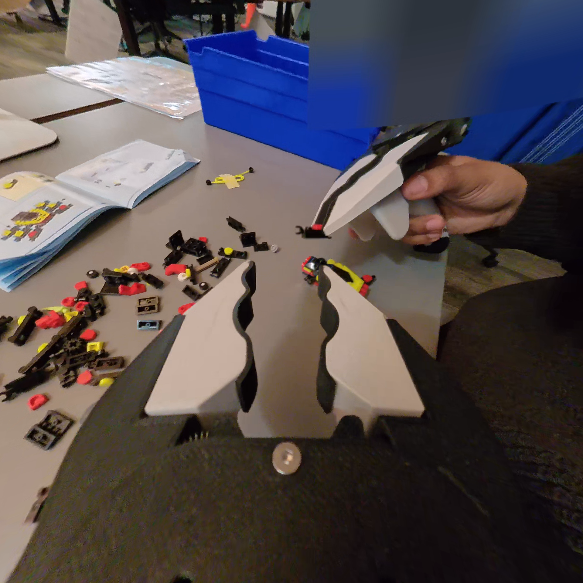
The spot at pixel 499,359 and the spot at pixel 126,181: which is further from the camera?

spot at pixel 126,181

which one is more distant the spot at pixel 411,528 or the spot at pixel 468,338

spot at pixel 468,338

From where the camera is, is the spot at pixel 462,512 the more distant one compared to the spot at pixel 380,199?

no

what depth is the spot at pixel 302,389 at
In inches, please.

7.2

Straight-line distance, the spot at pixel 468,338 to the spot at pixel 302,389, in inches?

5.9

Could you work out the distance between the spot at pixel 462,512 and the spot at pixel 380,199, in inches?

6.5

